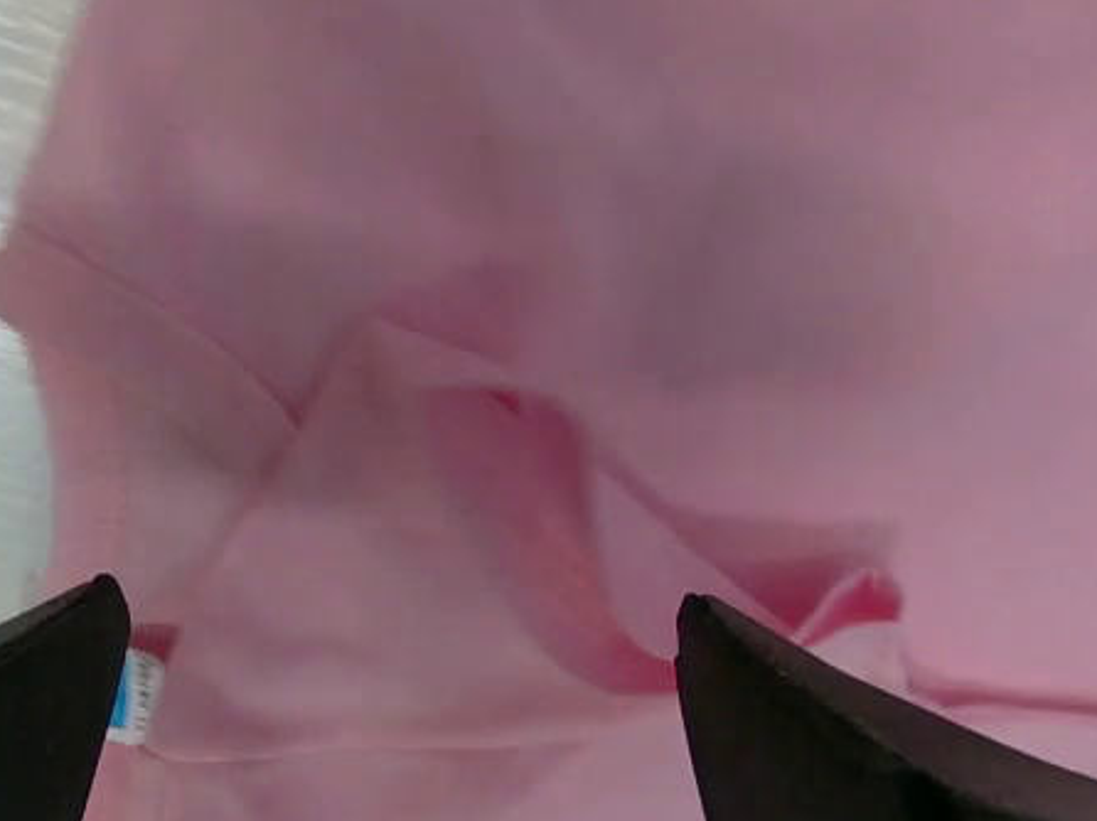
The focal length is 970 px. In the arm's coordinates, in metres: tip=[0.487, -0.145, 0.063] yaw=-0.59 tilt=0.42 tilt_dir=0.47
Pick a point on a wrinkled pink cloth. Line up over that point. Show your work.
Wrinkled pink cloth: pixel (498, 278)
Going straight down, the gripper lands at: (359, 472)
Error right in the picture ~ 0.026 m
Error up in the picture ~ 0.038 m
Picture right, in the arm's axes = (cos(yaw), sin(yaw)) = (cos(-0.59), sin(-0.59)) = (0.831, -0.556)
Picture up, in the arm's axes = (-sin(yaw), cos(yaw)) = (0.556, 0.831)
Move = error right * picture right + error up * picture up = 0.026 * (0.831, -0.556) + 0.038 * (0.556, 0.831) = (0.043, 0.017) m
Goal = tip + move = (0.487, -0.145) + (0.043, 0.017) = (0.530, -0.128) m
Distance to move = sqrt(0.043**2 + 0.017**2) = 0.046 m
Lined up before the move (within 0.02 m)? 0.046 >= 0.02, so no
